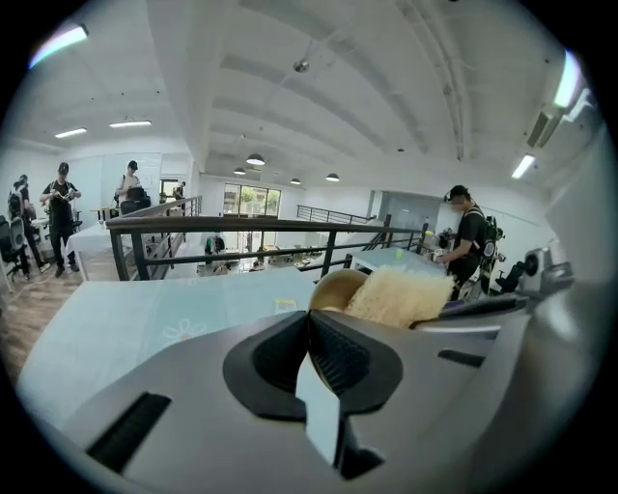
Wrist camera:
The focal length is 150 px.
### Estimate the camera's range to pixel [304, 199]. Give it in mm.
7297mm.

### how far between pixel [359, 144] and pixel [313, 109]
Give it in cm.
221.7cm.

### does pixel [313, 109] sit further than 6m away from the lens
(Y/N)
N.

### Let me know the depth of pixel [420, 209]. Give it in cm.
442.6cm.

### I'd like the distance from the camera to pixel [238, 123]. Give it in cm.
331.6cm.

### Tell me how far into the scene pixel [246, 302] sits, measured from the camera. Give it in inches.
20.4in.

